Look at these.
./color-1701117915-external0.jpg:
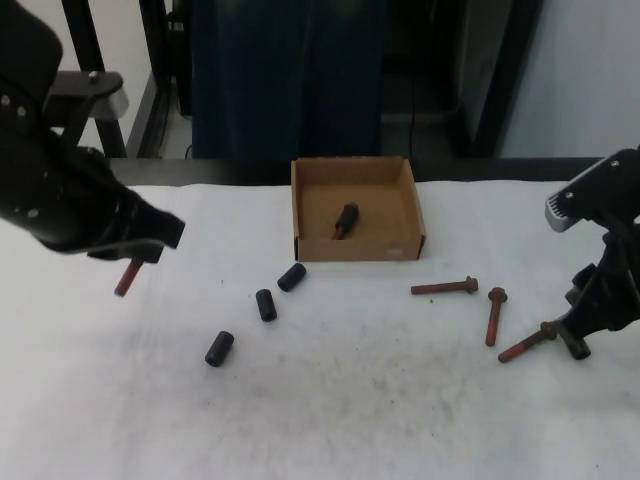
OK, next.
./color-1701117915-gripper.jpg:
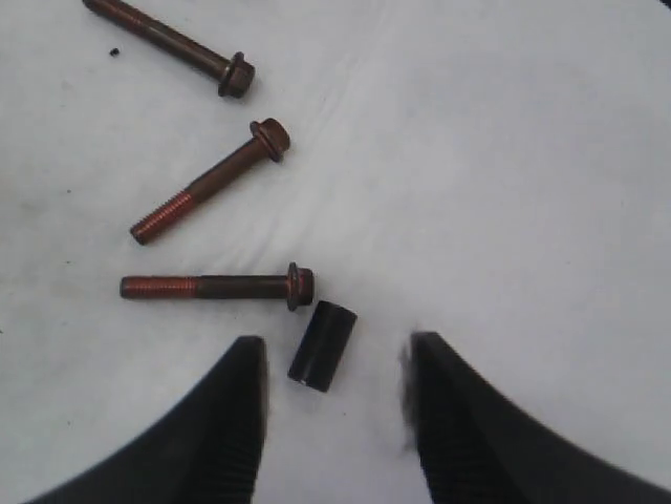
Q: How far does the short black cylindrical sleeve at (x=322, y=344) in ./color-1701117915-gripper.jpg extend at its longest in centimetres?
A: The maximum extent of the short black cylindrical sleeve at (x=322, y=344) in ./color-1701117915-gripper.jpg is roughly 3.4 cm.
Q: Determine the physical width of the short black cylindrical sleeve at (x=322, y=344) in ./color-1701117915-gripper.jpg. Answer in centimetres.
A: The real-world width of the short black cylindrical sleeve at (x=322, y=344) in ./color-1701117915-gripper.jpg is close to 1.7 cm.
